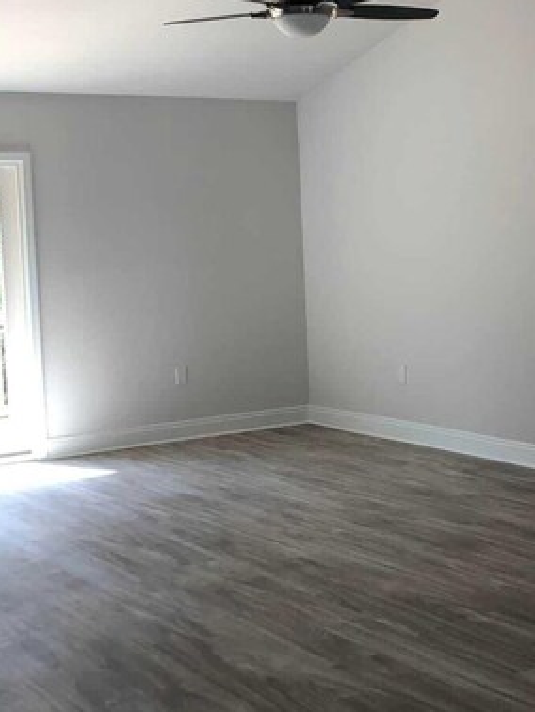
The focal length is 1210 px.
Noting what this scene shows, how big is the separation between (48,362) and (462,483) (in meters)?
3.06

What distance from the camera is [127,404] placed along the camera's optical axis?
8.72 metres

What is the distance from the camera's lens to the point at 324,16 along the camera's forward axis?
17.5ft

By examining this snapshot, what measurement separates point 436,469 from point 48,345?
281 centimetres

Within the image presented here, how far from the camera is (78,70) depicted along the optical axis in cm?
793

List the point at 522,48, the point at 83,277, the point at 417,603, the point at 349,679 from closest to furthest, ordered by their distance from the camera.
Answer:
the point at 349,679
the point at 417,603
the point at 522,48
the point at 83,277

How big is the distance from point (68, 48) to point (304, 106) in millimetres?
2211

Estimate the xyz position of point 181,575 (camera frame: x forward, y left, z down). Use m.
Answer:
(5.35, 0.36, 0.95)

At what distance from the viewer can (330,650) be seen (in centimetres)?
427

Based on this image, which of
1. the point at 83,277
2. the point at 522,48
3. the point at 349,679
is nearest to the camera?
the point at 349,679

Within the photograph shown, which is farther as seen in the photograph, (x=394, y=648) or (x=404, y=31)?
(x=404, y=31)

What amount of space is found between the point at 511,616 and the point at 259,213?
5.14 meters

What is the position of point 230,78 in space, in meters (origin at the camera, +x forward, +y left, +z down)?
(8.49, 0.25, -1.94)

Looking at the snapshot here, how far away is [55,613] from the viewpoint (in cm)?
493

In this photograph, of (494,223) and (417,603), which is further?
(494,223)

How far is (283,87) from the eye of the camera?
8872 mm

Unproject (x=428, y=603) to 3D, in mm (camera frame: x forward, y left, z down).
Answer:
(4725, -629, 963)

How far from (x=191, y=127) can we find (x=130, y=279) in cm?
120

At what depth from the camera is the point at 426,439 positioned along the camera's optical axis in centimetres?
810

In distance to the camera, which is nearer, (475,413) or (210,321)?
(475,413)

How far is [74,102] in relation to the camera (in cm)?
838

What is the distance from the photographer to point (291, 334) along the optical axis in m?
9.36

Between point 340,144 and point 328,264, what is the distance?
0.91 m
